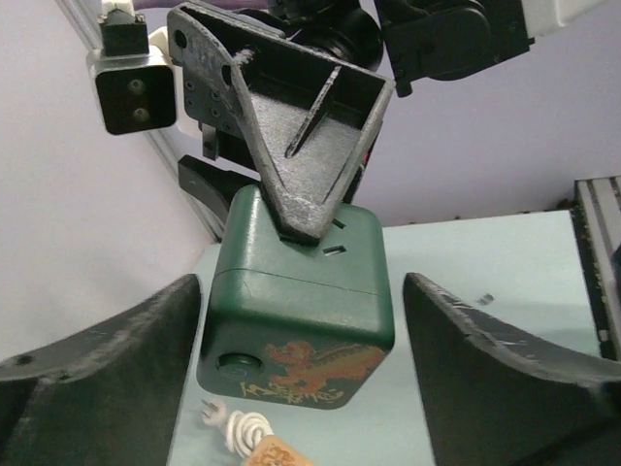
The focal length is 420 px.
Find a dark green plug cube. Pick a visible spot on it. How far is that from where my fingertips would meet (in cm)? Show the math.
Where the fingertips would meet: at (301, 283), depth ≈ 14.9 cm
Dark green plug cube: at (298, 334), depth ≈ 11.7 cm
Forward = object depth - fingertip depth = 11.7 - 14.9 = -3.2 cm
Right of the fingertips ≈ 0.0 cm
Down from the fingertips ≈ 1.0 cm
Distance = √(forward² + right² + down²) = √((-3.2)² + 0.0² + 1.0²) = 3.4 cm
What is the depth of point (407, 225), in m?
0.744
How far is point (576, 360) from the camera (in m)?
0.074
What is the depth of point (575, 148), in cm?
63.3
